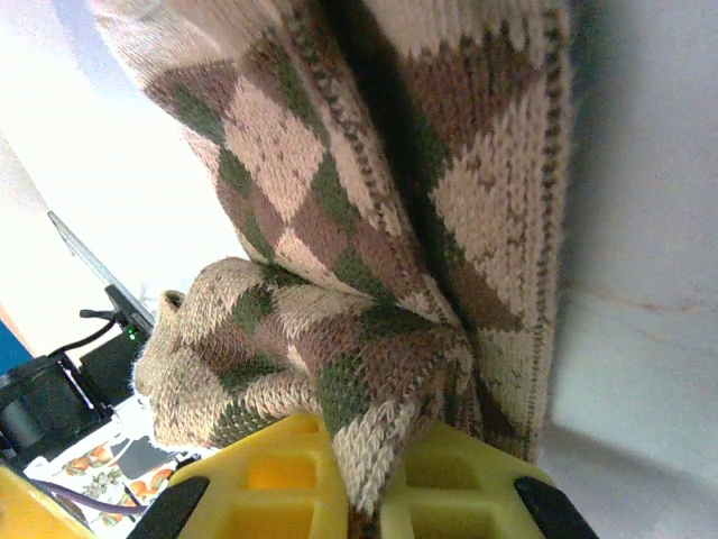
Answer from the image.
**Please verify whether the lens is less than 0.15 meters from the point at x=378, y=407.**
Yes.

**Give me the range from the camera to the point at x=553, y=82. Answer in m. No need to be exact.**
About 0.05 meters.

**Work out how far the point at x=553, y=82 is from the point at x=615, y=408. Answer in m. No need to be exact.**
About 0.05 meters.

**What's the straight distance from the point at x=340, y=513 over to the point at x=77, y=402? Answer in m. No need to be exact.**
About 0.43 meters.

